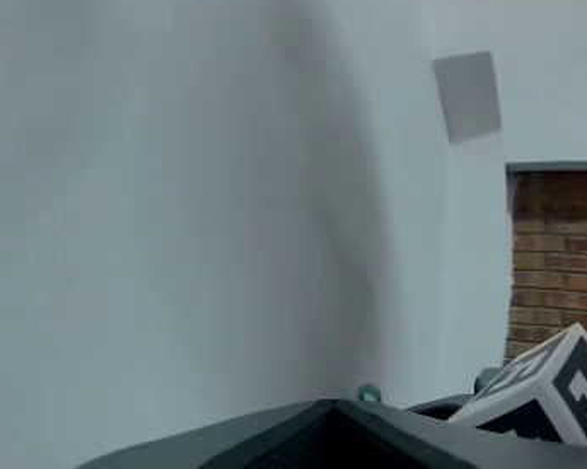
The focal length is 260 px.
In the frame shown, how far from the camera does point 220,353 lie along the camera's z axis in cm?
12.6

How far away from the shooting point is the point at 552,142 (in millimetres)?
472

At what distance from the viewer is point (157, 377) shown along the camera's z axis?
0.10 meters

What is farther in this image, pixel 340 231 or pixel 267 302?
pixel 340 231

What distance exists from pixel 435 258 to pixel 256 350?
0.46 meters

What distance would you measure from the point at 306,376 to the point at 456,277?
0.58m

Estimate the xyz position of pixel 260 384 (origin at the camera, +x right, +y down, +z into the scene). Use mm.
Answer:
(-23, 92, 143)

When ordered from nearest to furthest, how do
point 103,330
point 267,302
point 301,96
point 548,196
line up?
1. point 103,330
2. point 267,302
3. point 301,96
4. point 548,196

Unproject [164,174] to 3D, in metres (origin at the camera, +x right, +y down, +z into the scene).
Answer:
(-0.057, -0.027, 0.112)

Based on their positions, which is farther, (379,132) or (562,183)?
(562,183)

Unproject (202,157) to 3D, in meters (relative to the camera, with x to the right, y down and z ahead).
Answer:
(-0.045, -0.038, 0.126)

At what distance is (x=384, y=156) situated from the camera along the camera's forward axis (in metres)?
0.29

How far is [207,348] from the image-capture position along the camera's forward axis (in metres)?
0.12

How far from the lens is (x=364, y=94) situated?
0.832 feet

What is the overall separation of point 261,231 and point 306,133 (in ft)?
0.27

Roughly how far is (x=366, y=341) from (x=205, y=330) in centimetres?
18.6

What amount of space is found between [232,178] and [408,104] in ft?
1.17

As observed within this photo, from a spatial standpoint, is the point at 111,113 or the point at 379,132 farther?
the point at 379,132

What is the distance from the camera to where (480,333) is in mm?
521

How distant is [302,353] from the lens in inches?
6.83

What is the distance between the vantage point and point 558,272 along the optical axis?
527 mm

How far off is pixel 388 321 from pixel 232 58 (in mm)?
300

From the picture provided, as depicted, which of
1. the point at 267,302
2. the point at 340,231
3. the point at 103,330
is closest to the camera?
the point at 103,330
